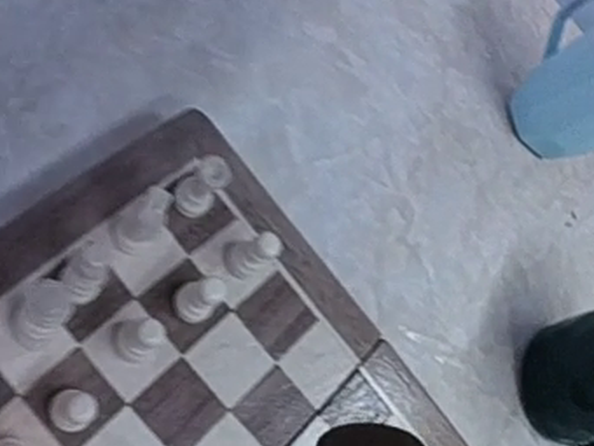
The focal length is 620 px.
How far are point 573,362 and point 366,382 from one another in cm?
13.7

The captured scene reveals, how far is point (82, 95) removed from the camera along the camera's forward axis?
0.289m

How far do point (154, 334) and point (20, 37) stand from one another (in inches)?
6.55

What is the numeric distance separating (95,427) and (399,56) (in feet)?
1.024

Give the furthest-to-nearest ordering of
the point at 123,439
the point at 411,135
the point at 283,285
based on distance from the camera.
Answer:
the point at 411,135, the point at 283,285, the point at 123,439

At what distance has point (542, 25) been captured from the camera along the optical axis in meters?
0.544

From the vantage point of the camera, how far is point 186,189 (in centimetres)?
26.1

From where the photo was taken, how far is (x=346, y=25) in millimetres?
398

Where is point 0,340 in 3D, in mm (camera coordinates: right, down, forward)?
(-111, 42, 211)

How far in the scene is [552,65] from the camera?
0.408 metres

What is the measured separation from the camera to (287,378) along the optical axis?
0.863 feet

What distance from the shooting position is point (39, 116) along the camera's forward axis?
0.897 feet

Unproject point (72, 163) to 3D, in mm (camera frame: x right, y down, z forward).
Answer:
(-105, -28, 275)

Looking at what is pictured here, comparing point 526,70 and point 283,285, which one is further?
point 526,70

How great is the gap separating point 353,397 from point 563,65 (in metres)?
0.279

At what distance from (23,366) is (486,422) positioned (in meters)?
0.261

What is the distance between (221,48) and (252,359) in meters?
0.178

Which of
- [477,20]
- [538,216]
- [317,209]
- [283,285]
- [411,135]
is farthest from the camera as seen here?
[477,20]

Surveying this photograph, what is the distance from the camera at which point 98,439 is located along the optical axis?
0.707ft

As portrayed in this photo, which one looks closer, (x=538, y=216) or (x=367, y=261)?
(x=367, y=261)

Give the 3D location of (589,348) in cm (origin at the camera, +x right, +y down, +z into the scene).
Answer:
(16.7, 7.1, 32.1)

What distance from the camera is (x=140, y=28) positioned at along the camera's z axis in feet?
1.042
